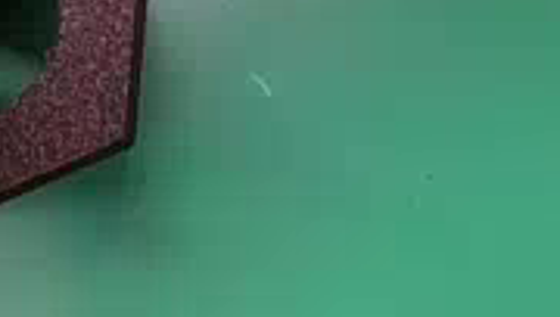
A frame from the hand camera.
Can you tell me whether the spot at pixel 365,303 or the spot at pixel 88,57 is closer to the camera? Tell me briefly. I'd say the spot at pixel 88,57.
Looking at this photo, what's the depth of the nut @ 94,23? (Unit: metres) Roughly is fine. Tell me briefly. Its depth is about 0.16 meters.
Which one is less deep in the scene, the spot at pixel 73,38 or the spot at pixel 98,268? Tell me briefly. It looks like the spot at pixel 73,38 is nearer.
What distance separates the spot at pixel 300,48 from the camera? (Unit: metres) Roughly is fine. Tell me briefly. Close to 0.22 meters.
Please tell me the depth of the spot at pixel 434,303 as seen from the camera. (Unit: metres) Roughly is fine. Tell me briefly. About 0.23 meters.
